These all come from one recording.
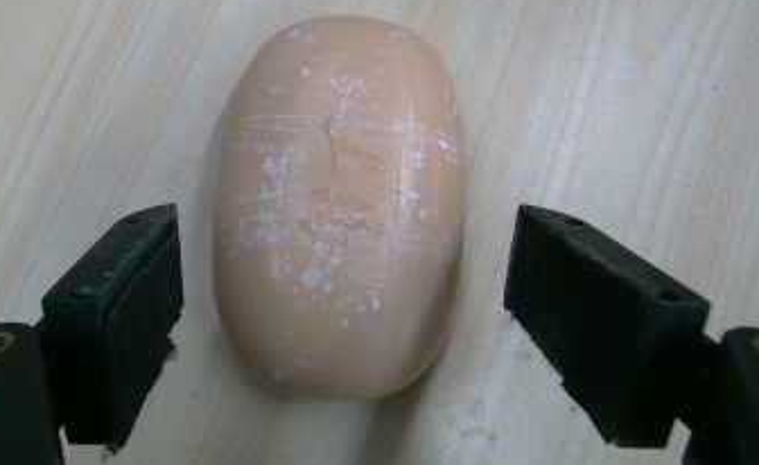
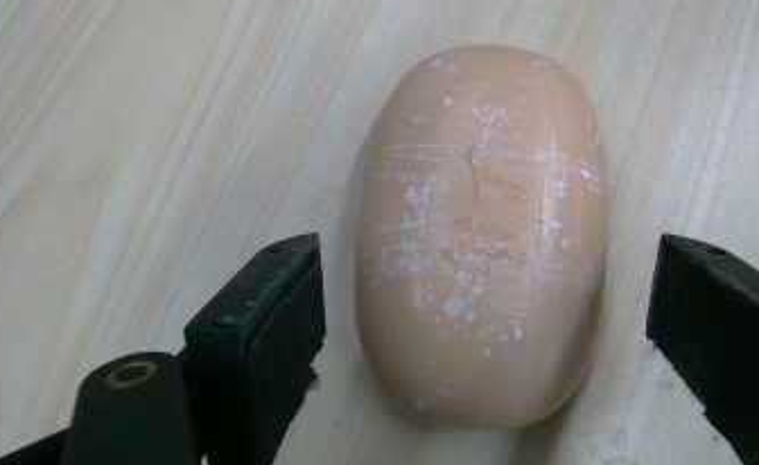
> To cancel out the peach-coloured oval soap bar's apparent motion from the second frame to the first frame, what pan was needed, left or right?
left
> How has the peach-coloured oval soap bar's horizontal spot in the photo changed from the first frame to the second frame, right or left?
right
